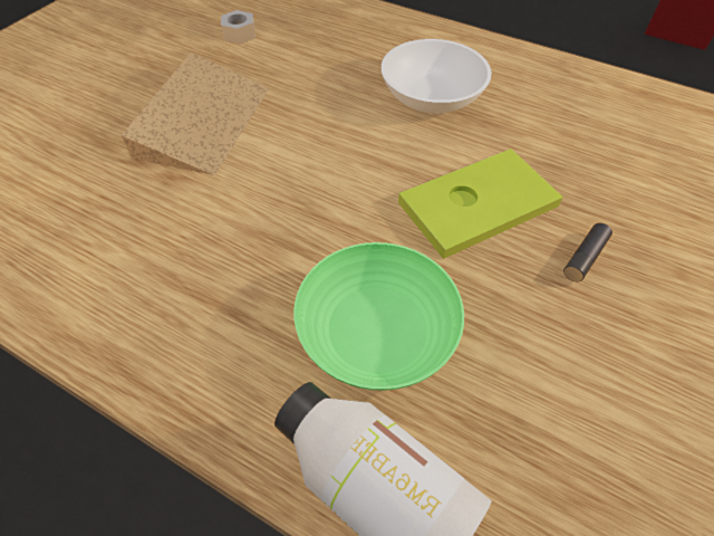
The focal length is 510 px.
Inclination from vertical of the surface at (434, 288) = 40 degrees
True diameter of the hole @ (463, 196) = 2.2cm
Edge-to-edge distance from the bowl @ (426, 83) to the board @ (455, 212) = 5.5cm
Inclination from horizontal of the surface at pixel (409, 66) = 48 degrees
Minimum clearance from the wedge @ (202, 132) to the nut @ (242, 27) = 6.2cm
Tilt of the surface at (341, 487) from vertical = 45 degrees
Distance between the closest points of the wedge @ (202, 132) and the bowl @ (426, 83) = 10.9cm
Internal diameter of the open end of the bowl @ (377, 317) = 10.0cm
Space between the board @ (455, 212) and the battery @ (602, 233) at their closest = 3.1cm
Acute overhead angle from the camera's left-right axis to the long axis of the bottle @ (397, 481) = 40 degrees
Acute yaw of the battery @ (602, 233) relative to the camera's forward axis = 38 degrees
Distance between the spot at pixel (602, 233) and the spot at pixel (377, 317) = 17.2cm
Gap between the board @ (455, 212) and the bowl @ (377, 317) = 2.7cm
